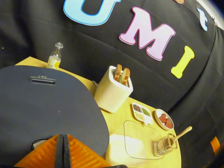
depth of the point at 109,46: 28.6 inches
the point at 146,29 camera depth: 27.7 inches
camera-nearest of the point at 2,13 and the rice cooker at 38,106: the rice cooker at 38,106
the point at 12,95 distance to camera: 5.4 inches
